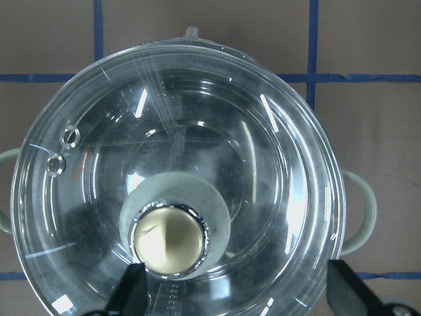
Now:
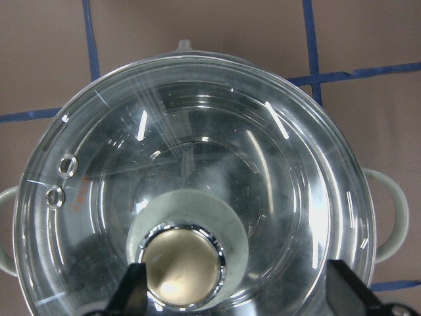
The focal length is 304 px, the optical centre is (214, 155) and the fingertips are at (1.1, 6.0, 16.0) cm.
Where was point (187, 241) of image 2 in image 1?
[177, 219]
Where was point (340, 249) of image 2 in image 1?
[311, 239]
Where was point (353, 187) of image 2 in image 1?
[330, 186]
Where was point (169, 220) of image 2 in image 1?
[162, 199]
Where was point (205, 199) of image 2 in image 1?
[197, 182]
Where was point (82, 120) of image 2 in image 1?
[87, 94]
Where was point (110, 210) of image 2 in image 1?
[102, 179]
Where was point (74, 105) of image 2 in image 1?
[81, 80]
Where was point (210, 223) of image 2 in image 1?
[199, 205]
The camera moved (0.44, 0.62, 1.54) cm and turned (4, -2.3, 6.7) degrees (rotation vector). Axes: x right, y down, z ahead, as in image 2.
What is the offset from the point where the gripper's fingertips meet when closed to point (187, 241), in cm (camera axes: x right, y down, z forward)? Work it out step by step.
Match in image 1: (177, 219)
Lens distortion: small
With the camera's turn undone = (177, 219) rotated by (-4, 2.3, -6.7) degrees = (198, 244)
Disparity in x = 198 - 187 = 11 px
Pixels from centre = 198 - 214 = -16 px
Depth = (focal length * move right - pixels from centre * move ahead) / disparity = (304 * 0.44 - (-16) * 1.54) / 11 = (133.76 - (-24.64)) / 11 = 158.4 / 11 = 14.4 cm
Right of the camera = (x - centre x) * depth / focal length = (187 - 214) * 14.4 / 304 = -1.3 cm
Down from the camera = (y - centre y) * depth / focal length = (241 - 155) * 14.4 / 304 = 4.1 cm
From the fingertips = (right, down, depth) - fingertips = (-1.3, 4.1, 14.4) - (1.1, 6.0, 16.0) = (-2.4, -1.9, -1.6) cm
Would closing now pinch that exact spot? no
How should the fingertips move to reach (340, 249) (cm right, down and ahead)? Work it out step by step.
Match in image 1: (311, 239)
Lens distortion: small
With the camera's turn undone = (311, 239) rotated by (-4, 2.3, -6.7) degrees = (338, 251)
Disparity in x = 338 - 340 = -2 px, too small to triangulate
Estimated depth ≈ 21.0 cm
Right of the camera = (x - centre x) * depth / focal length = (340 - 214) * 21.0 / 304 = 8.7 cm
Down from the camera = (y - centre y) * depth / focal length = (249 - 155) * 21.0 / 304 = 6.5 cm
From the fingertips = (right, down, depth) - fingertips = (8.7, 6.5, 21.0) - (1.1, 6.0, 16.0) = (7.6, 0.5, 5.0) cm
Would closing now pinch that exact spot? no
